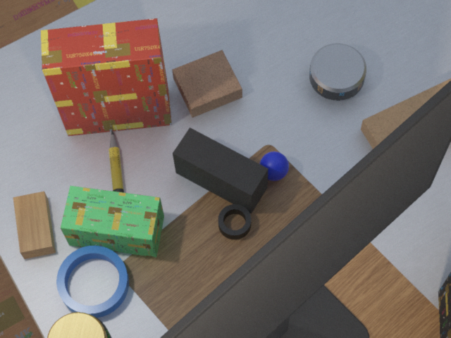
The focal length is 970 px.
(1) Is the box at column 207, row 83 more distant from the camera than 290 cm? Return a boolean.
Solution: False
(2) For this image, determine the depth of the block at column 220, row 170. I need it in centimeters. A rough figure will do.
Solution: 136
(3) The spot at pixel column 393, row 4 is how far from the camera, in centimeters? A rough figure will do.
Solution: 154
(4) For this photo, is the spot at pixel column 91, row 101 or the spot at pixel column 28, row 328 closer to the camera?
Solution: spot at pixel column 91, row 101
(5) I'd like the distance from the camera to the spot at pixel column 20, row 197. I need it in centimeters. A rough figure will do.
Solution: 139
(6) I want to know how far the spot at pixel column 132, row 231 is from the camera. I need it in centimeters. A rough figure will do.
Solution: 132
